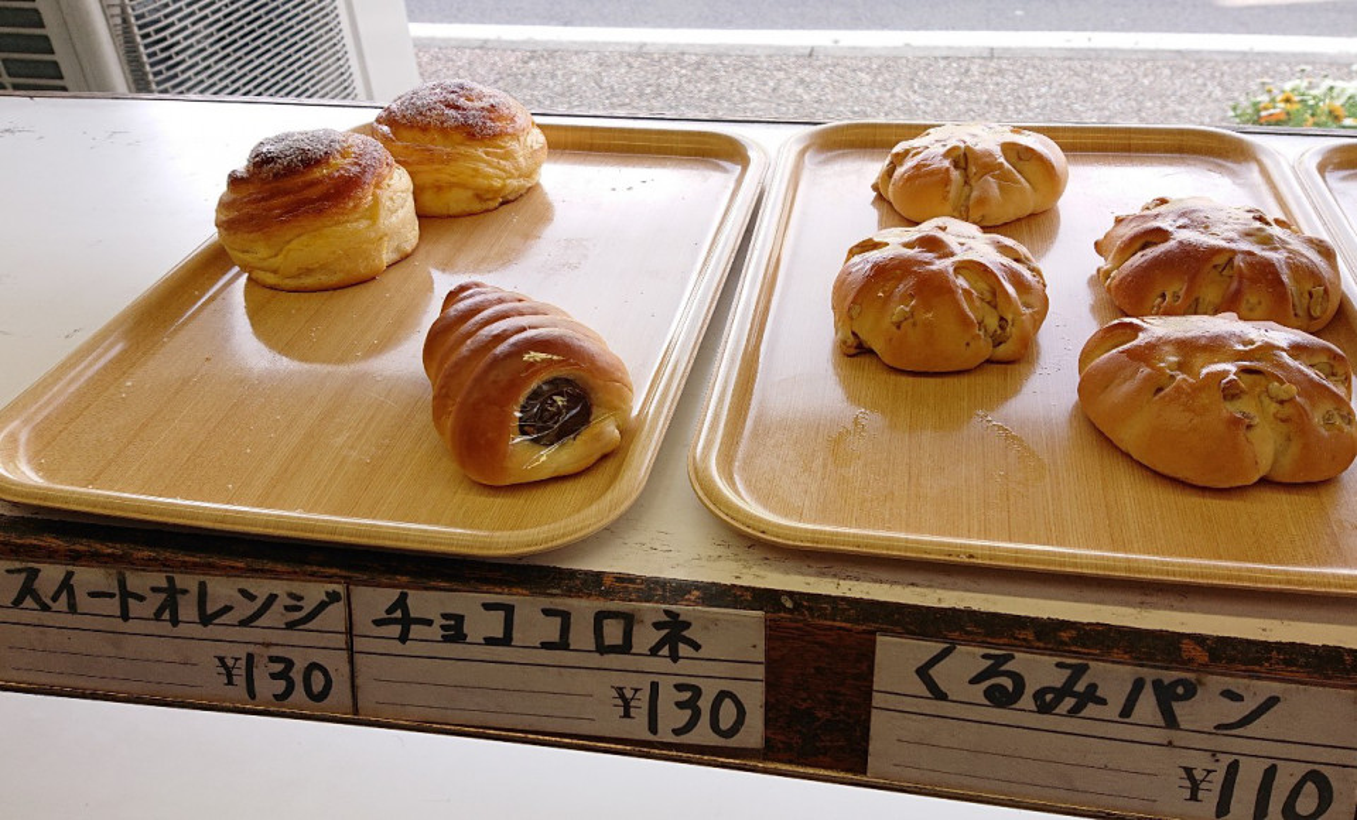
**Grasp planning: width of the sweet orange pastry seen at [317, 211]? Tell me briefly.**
Something like 8.7 cm.

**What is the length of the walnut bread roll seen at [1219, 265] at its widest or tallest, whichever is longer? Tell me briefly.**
9.9 cm or so.

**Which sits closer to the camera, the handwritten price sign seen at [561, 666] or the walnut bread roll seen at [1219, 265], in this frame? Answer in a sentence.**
The handwritten price sign is closer.

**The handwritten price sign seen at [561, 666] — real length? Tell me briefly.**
Estimated 13.5 cm.

